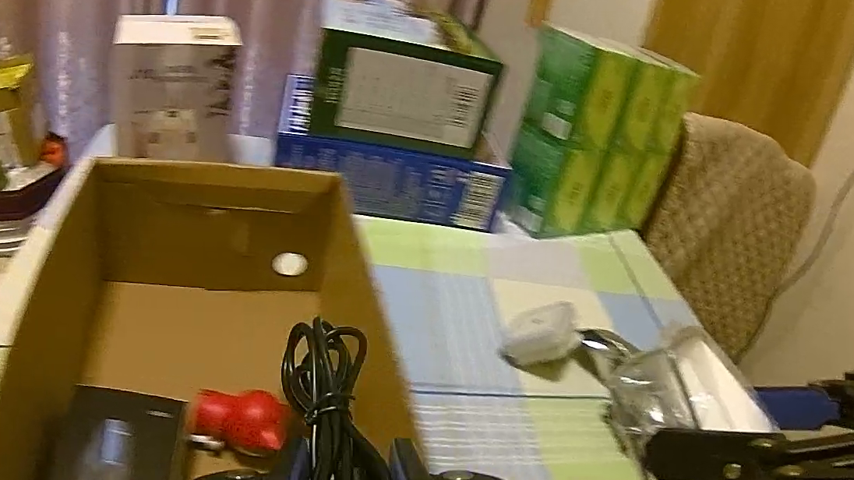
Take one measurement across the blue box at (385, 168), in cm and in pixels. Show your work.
True size ≈ 28.4 cm
Edge pixels: (280, 121), (495, 218)
Apparent size = √((495 − 280)² + (218 − 121)²) = 236 px
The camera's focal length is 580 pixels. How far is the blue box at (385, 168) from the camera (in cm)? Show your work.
Distance from the camera = focal length × true size ÷ apparent size = 580 × 28.4 ÷ 236 = 69.8 cm
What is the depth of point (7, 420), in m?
0.255
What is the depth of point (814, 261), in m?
0.877
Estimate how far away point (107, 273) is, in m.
0.505
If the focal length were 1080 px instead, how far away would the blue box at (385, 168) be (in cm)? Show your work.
Distance from the camera = focal length × true size ÷ apparent size = 1080 × 28.4 ÷ 236 = 130.0 cm
